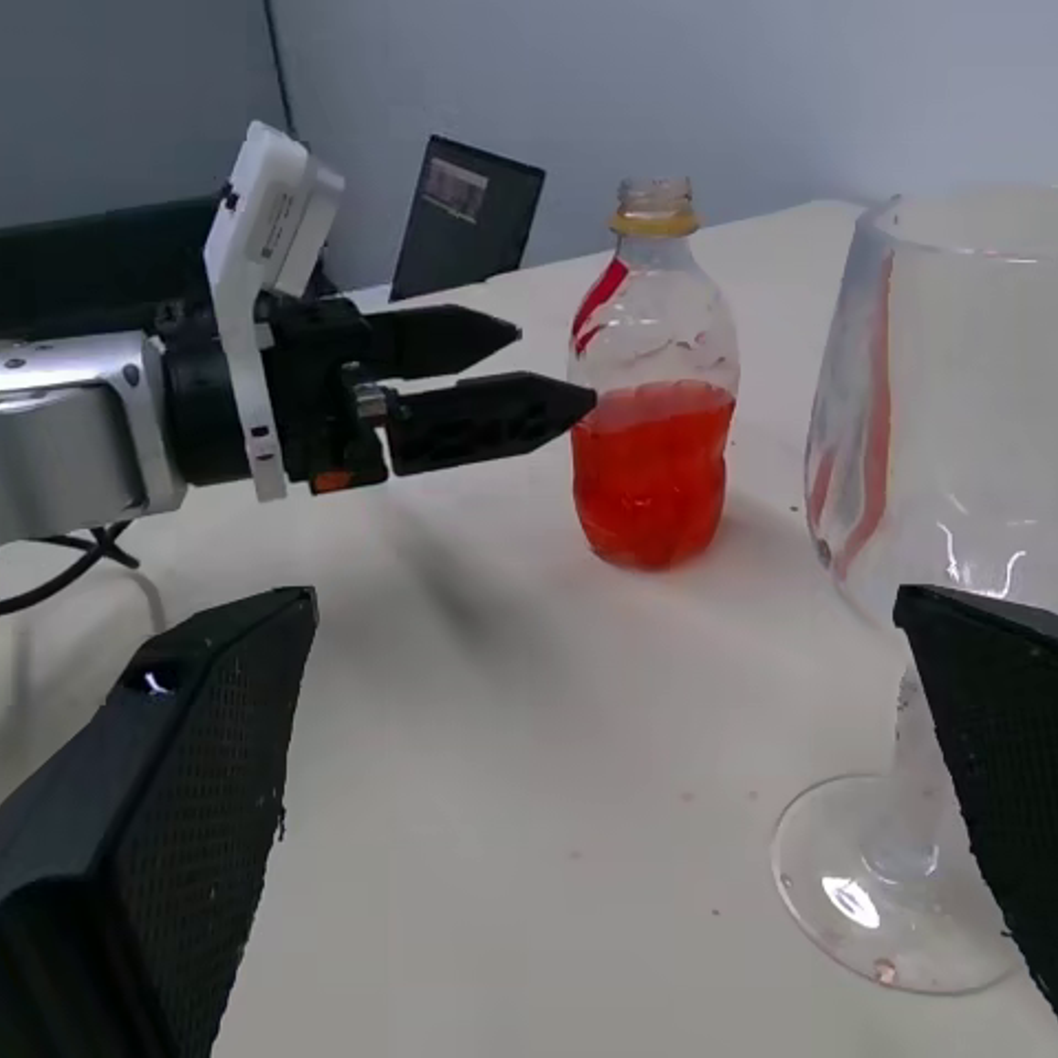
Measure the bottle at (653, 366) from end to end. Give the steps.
Physical span ≈ 15.1 cm
Edges: (653, 181), (653, 567)
Apparent span = 567 − 181 = 386 px
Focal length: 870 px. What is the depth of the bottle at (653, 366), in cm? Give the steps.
Depth = focal length × physical span / apparent span = 870 × 15.1 / 386 = 34.0 cm
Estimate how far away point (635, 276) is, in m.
0.32
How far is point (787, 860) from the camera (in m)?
0.25
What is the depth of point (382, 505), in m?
0.43
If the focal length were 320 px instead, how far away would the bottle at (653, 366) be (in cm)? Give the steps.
Depth = focal length × physical span / apparent span = 320 × 15.1 / 386 = 12.5 cm
